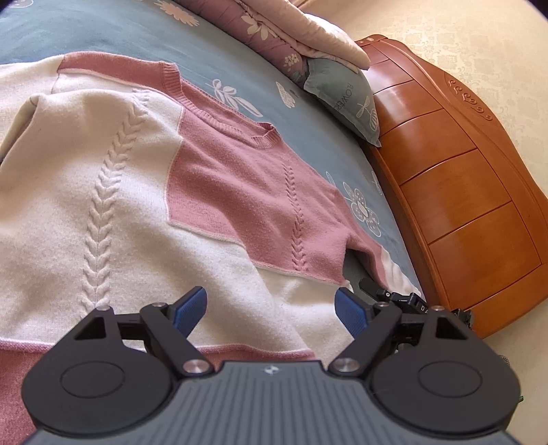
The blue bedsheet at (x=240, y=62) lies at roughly 54.2 centimetres from the camera.
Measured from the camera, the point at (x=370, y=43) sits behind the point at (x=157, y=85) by 98.9 centimetres.
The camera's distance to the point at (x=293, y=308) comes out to 25.9 centimetres.
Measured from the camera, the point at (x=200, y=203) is 23.4 centimetres away.
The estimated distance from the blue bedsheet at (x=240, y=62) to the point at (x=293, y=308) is 59.2 centimetres.
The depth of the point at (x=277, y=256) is 27.3 centimetres.
